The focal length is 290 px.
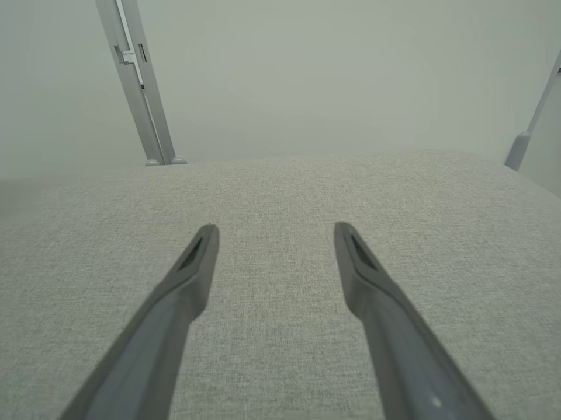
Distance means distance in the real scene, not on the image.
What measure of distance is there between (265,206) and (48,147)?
0.69 m

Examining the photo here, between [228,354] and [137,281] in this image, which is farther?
[137,281]

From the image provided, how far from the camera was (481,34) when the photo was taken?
639mm

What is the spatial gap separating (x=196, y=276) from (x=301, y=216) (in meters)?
0.20

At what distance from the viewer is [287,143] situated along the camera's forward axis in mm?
737

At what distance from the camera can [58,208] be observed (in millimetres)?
303

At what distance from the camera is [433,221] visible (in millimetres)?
273

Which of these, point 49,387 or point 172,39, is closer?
point 49,387

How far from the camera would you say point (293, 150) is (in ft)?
2.44

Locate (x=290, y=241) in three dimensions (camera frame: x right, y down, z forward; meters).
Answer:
(0.008, 0.027, 0.250)

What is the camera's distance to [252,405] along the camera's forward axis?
14.9cm

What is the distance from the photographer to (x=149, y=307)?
0.232 ft

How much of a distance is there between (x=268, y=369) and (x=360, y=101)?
667 mm

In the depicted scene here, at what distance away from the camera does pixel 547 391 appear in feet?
0.50

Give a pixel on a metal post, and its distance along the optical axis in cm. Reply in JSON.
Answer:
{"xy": [137, 81], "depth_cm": 61.7}

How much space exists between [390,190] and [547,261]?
142 millimetres

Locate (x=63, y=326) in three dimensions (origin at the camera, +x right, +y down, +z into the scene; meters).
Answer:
(-0.147, 0.079, 0.184)

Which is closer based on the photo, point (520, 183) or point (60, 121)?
point (520, 183)
